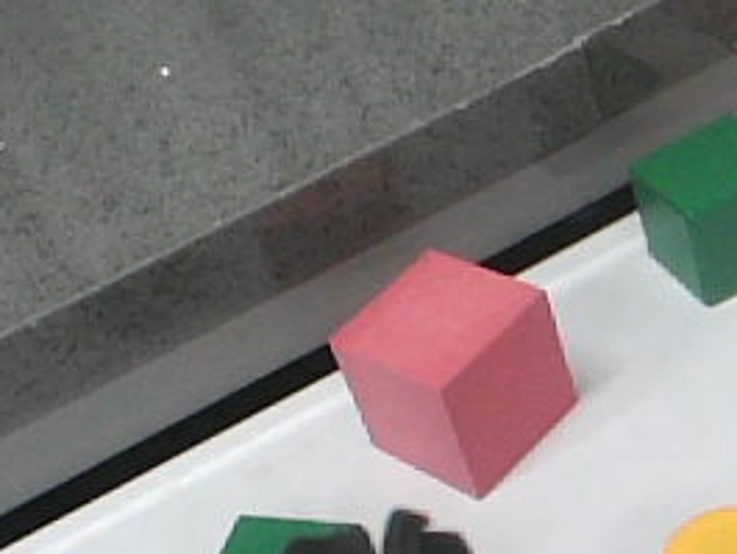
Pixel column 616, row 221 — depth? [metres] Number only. 0.621
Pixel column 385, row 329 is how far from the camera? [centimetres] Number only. 51.4
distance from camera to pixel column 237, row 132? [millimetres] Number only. 588
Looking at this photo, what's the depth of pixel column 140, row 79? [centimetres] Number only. 66.4
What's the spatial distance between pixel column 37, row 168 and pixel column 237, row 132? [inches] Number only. 4.0
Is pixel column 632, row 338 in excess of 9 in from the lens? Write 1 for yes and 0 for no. 1
